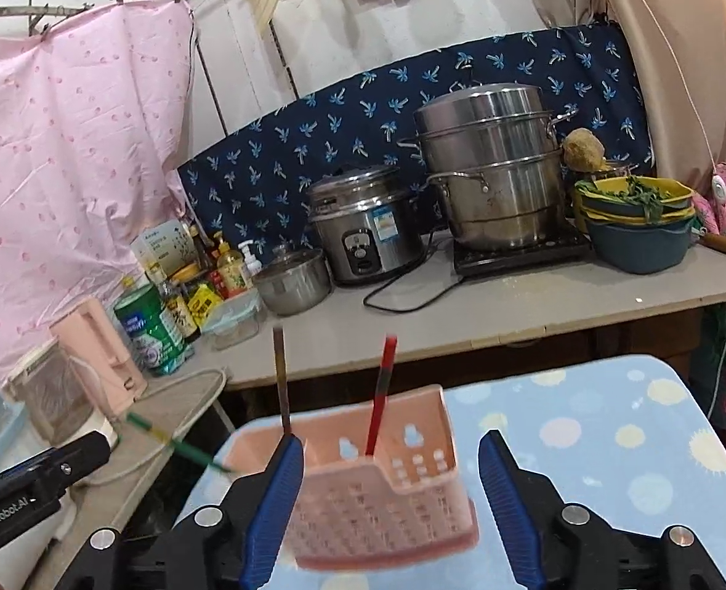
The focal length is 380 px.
Which one is closer to the lens, the point at (510, 259) or the pink holder @ (383, 488), in this image?
=> pink holder @ (383, 488)
Has the point at (287, 340) got more than 60 inches of space between it and the camera?
=> No.
From the camera, how far is the point at (409, 586)? [inches]
=> 10.2
Let me know the depth of the point at (146, 463). [inches]
=> 18.3
How far from the camera would you say the point at (111, 428) is? [inches]
=> 21.9
Estimate the true distance between the point at (409, 586) and the pink holder @ (383, 488). [inches]
=> 4.5
